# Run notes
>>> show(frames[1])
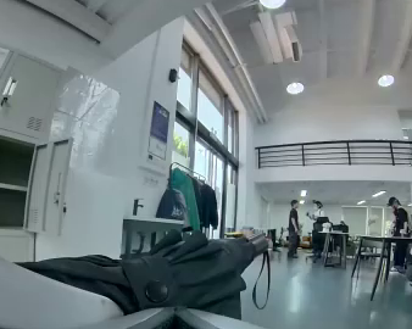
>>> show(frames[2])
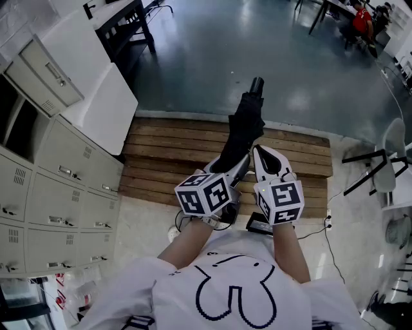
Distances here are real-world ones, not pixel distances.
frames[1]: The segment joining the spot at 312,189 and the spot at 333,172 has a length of 0.8 meters.
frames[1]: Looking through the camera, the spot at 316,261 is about 3.5 meters away.
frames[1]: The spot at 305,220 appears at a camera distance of 5.1 meters.
